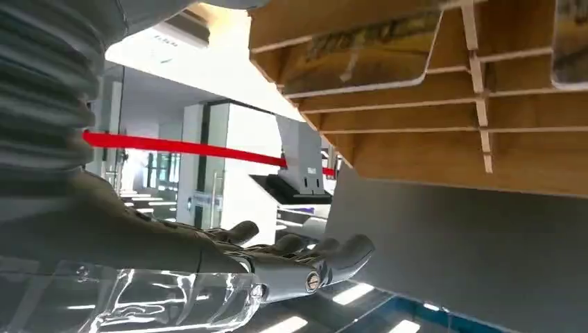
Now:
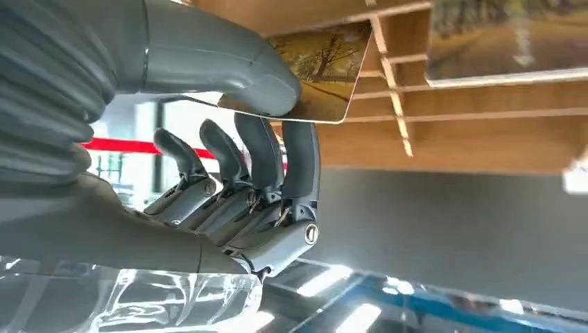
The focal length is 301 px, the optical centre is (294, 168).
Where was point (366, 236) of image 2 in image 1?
[425, 258]
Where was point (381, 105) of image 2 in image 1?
[460, 114]
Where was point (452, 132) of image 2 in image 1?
[546, 146]
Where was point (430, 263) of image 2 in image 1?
[506, 298]
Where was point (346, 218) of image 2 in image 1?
[402, 236]
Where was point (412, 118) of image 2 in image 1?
[498, 129]
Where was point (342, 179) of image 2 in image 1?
[398, 193]
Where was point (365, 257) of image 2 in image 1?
[424, 283]
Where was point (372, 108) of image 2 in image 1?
[447, 117]
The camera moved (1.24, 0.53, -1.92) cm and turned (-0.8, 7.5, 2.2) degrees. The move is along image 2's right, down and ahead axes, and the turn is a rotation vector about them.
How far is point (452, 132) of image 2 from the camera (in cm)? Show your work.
In image 1: (546, 146)
Lens distortion: small
With the camera's turn undone = (546, 146) rotated by (0.8, -7.5, -2.2) degrees = (485, 136)
Parallax in x = 485 − 452 = 33 px
Pixels from centre = 485 − 294 = 191 px
Depth = (focal length × move right − pixels from centre × move ahead) / parallax = (301 × 1.24 − 191 × (-1.92)) / 33 = (373.24 − (-366.72)) / 33 = 739.96 / 33 = 22.4 cm
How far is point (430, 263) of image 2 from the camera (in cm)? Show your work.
In image 1: (506, 298)
Lens distortion: small
With the camera's turn undone = (506, 298) rotated by (0.8, -7.5, -2.2) degrees = (455, 276)
Parallax in x = 455 − 430 = 25 px
Pixels from centre = 455 − 294 = 161 px
Depth = (focal length × move right − pixels from centre × move ahead) / parallax = (301 × 1.24 − 161 × (-1.92)) / 25 = (373.24 − (-309.12)) / 25 = 682.36 / 25 = 27.3 cm
